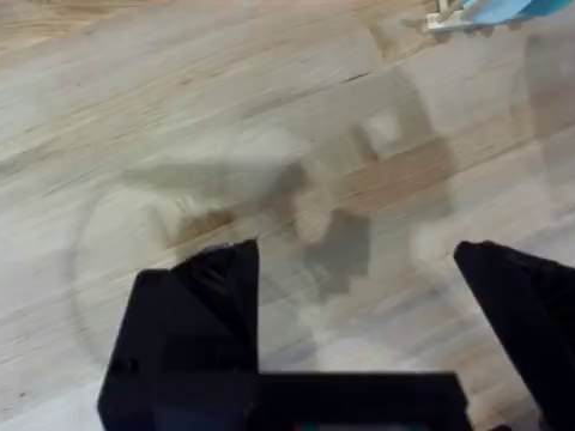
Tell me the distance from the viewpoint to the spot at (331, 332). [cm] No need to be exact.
46 centimetres.
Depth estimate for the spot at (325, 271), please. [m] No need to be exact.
0.46 metres.
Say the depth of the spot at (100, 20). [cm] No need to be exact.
41 centimetres.
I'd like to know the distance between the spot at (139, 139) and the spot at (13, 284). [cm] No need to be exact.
18 centimetres.
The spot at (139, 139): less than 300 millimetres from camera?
No.
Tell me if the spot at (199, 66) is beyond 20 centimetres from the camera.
Yes.
